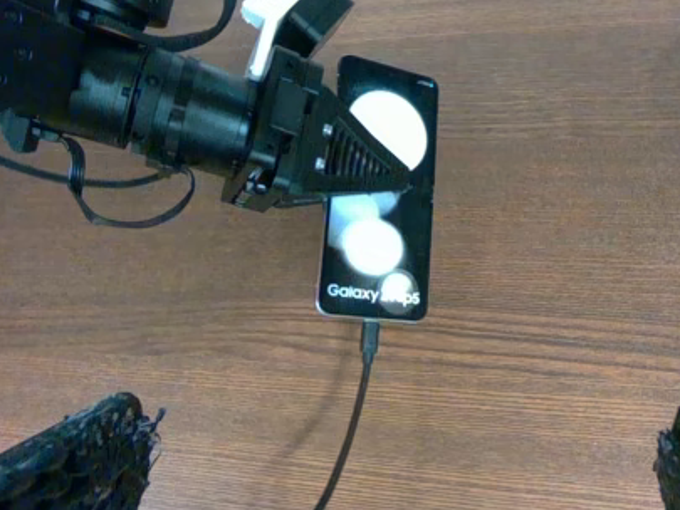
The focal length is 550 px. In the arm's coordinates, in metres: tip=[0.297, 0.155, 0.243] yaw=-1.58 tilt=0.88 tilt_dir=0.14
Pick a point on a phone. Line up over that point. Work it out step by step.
Phone: at (376, 235)
Going straight down, the gripper lands at: (489, 465)
Offset right in the picture ≈ -0.058 m
Offset up in the picture ≈ 0.127 m
Picture right, in the arm's axes = (cos(yaw), sin(yaw)) = (cos(-1.58), sin(-1.58)) = (-0.009, -1.000)
Picture up, in the arm's axes = (-sin(yaw), cos(yaw)) = (1.000, -0.009)
Move = offset right × picture right + offset up × picture up = -0.058 × (-0.009, -1.000) + 0.127 × (1.000, -0.009) = (0.128, 0.057) m
Target = tip + move = (0.297, 0.155) + (0.128, 0.057) = (0.425, 0.212) m
Length of the move = √(0.128² + 0.057²) = 0.140 m
Lined up before moving (within 0.02 m)? 0.140 ≥ 0.02, so no
